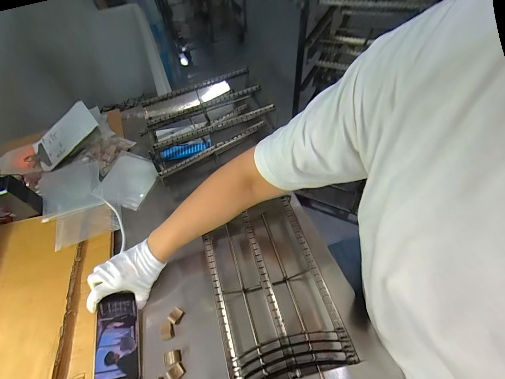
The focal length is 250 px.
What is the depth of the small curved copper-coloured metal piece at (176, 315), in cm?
47.6
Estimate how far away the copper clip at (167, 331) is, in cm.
46.9
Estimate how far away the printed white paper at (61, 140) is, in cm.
74.1
